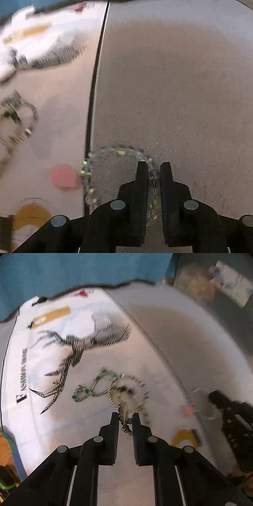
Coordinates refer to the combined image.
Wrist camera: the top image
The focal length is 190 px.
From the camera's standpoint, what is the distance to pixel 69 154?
0.152 meters

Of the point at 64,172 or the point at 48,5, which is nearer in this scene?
the point at 64,172

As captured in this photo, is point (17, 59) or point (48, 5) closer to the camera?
point (17, 59)

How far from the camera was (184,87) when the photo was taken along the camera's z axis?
18.4 cm

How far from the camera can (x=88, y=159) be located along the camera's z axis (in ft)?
0.485

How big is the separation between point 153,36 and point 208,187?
228 millimetres

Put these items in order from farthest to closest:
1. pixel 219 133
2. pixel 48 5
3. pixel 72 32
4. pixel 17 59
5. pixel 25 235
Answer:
pixel 48 5, pixel 72 32, pixel 17 59, pixel 219 133, pixel 25 235

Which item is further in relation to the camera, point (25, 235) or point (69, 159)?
point (69, 159)

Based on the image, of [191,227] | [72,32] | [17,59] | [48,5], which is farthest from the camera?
[48,5]

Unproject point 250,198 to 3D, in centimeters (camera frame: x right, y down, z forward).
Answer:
(8.5, 5.3, 10.8)

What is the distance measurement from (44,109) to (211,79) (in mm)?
180

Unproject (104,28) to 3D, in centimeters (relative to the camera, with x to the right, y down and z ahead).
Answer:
(-4.1, -16.8, 30.1)

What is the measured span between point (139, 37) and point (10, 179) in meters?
0.245

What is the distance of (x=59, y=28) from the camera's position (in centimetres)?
33.5

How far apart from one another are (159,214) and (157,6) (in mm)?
401

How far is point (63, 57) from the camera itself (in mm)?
252

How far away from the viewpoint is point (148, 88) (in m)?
0.189

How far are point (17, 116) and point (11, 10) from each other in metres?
0.483

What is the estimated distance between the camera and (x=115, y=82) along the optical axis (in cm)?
20.2

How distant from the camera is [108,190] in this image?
0.428ft

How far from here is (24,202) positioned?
0.129m

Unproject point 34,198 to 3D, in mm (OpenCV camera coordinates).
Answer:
(-73, 56, 131)

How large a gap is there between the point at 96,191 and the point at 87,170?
0.019m
